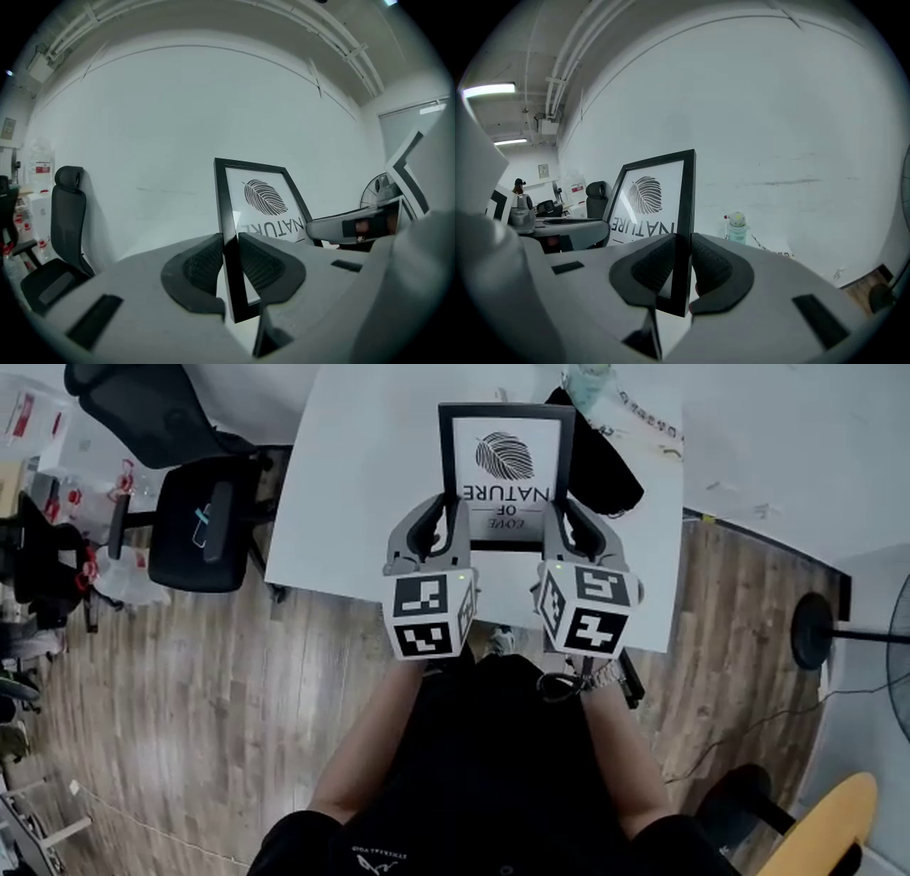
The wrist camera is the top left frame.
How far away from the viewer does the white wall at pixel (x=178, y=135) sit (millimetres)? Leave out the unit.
510

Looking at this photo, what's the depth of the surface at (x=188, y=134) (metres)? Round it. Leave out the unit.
0.52

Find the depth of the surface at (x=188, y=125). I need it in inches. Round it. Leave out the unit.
20

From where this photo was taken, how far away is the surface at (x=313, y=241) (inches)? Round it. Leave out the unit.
5

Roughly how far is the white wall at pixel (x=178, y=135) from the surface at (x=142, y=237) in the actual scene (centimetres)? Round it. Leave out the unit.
61

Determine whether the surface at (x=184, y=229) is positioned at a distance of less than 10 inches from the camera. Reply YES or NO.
NO

